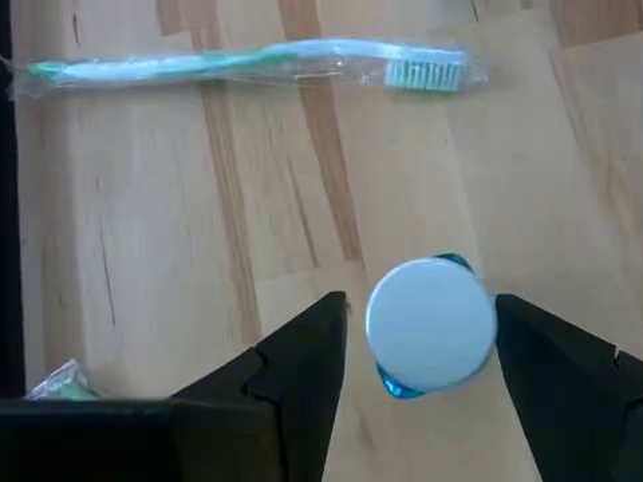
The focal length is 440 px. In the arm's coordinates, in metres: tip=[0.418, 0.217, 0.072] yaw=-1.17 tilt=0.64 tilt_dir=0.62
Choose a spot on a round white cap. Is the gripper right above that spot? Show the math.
Round white cap: pixel (432, 326)
Spot straight below the gripper: (426, 320)
Error right in the image ≈ 0.003 m
Error up in the image ≈ -0.005 m
Image right, in the arm's axes = (cos(yaw), sin(yaw)) = (cos(-1.17), sin(-1.17)) = (0.390, -0.921)
Image up, in the arm's axes = (-sin(yaw), cos(yaw)) = (0.921, 0.390)
Move = error right × image right + error up × image up = 0.003 × (0.390, -0.921) + (-0.005) × (0.921, 0.390) = (-0.003, -0.005) m
New position = tip + move = (0.418, 0.217) + (-0.003, -0.005) = (0.415, 0.212) m
Distance to move = √((-0.003)² + (-0.005)²) = 0.006 m
Lined up (within 0.02 m)? 0.006 < 0.02, so yes
